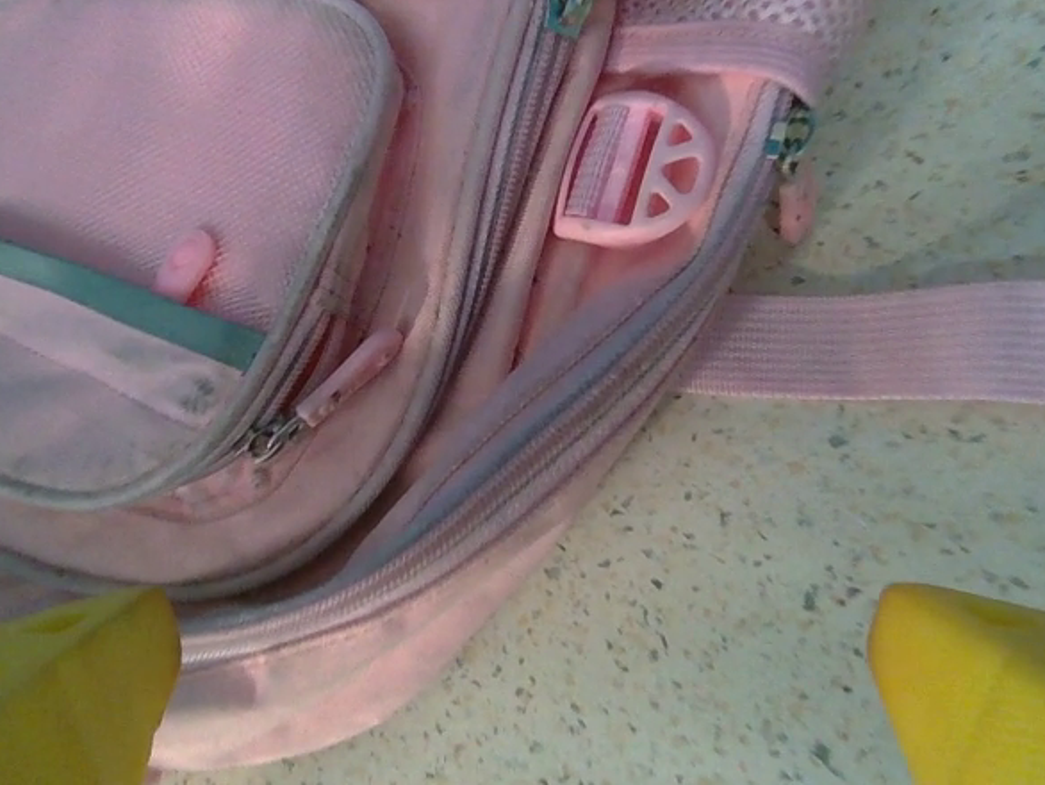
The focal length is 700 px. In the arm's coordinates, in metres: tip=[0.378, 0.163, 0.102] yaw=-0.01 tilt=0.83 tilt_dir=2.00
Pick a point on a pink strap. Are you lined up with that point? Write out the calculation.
Pink strap: pixel (994, 339)
Going straight down, the gripper lands at: (670, 594)
Offset right in the image ≈ 0.073 m
Offset up in the image ≈ 0.051 m
Image right, in the arm's axes = (cos(yaw), sin(yaw)) = (cos(-0.01), sin(-0.01)) = (1.000, -0.010)
Image up, in the arm's axes = (-sin(yaw), cos(yaw)) = (0.010, 1.000)
Move = offset right × image right + offset up × image up = 0.073 × (1.000, -0.010) + 0.051 × (0.010, 1.000) = (0.074, 0.050) m
Goal = tip + move = (0.378, 0.163) + (0.074, 0.050) = (0.452, 0.213) m
Length of the move = √(0.074² + 0.050²) = 0.089 m
Lined up (within 0.02 m)? 0.089 ≥ 0.02, so no
